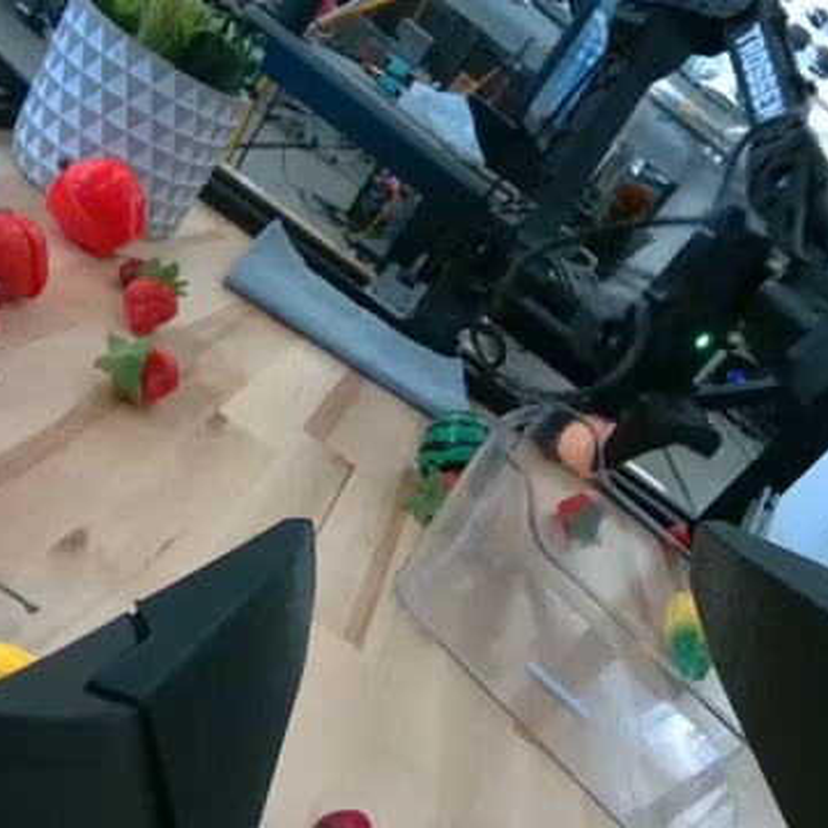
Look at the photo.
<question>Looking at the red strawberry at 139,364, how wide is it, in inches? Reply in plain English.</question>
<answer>The width of the red strawberry at 139,364 is 1.3 inches.</answer>
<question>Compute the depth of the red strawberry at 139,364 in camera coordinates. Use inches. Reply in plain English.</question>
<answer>In camera coordinates, the red strawberry at 139,364 has a depth of 12.9 inches.</answer>
